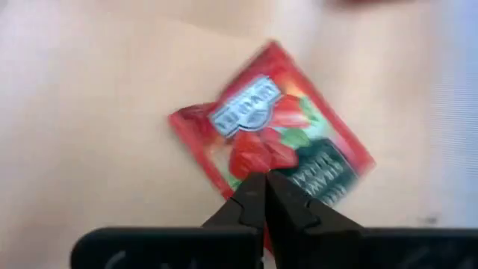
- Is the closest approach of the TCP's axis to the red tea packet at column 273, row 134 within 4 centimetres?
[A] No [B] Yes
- [B] Yes
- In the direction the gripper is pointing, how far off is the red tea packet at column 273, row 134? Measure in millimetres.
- 7 millimetres
